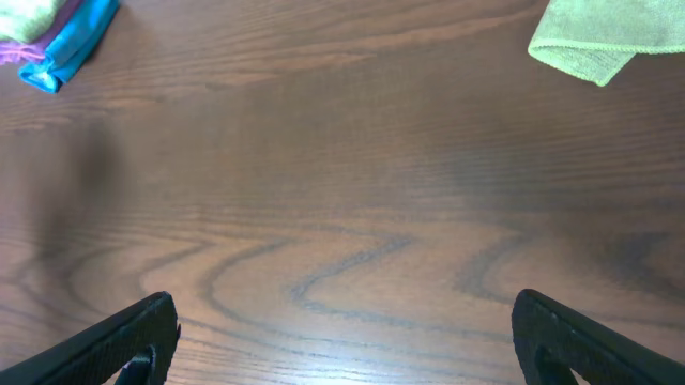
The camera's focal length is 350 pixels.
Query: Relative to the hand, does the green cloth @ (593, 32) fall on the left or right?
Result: right
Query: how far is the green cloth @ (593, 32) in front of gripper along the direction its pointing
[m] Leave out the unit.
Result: 0.217
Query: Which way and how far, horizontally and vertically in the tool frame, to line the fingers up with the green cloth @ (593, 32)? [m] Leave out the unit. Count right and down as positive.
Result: (0.192, -0.072)
